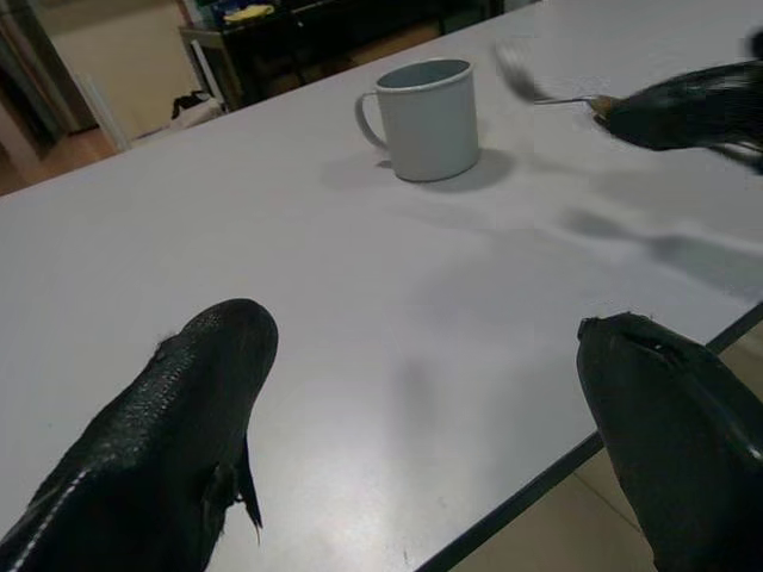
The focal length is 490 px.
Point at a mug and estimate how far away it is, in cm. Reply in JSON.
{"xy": [420, 116], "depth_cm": 35.4}
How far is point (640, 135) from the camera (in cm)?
23.7
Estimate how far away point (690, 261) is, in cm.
27.8
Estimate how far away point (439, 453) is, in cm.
21.2
